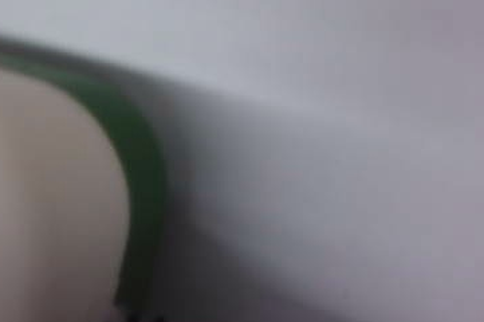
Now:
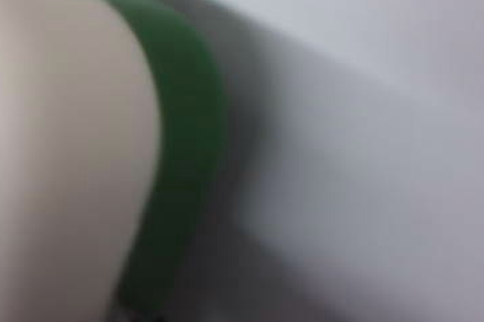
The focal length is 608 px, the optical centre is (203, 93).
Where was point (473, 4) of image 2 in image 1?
out of view
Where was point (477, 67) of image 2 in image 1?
out of view
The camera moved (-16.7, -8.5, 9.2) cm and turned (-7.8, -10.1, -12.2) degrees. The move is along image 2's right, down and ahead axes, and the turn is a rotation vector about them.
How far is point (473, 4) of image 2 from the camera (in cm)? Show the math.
In image 1: out of view, so can't triangulate
Estimated depth: about 10.3 cm
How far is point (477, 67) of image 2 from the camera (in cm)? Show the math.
In image 1: out of view, so can't triangulate
Estimated depth: about 10.3 cm
